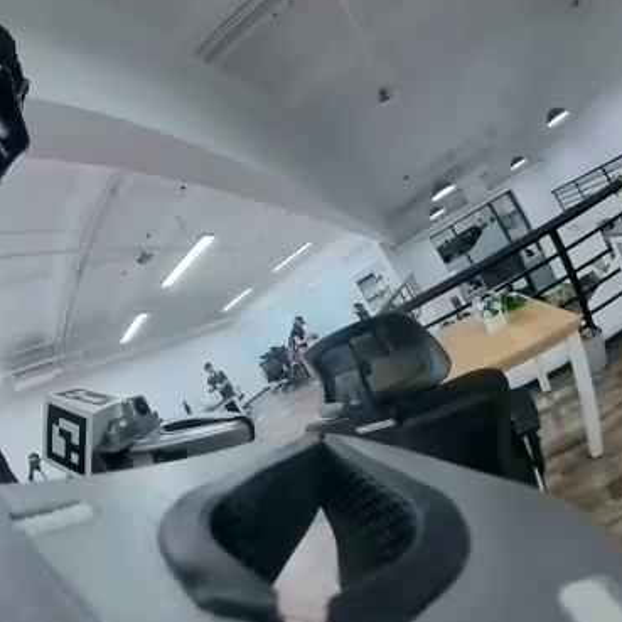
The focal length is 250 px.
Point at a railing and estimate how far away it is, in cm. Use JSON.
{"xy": [552, 230], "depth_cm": 145.4}
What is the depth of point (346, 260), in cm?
661.8
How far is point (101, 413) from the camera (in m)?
0.18
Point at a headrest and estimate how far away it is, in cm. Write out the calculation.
Location: (383, 359)
Endpoints: (361, 321), (395, 402)
Apparent size = √((395 - 361)² + (402 - 321)²) = 88 px
Physical size ≈ 18.2 cm
Depth = focal length · physical size / apparent size = 250 · 18.2 / 88 = 51.7 cm
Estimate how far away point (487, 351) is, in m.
1.03
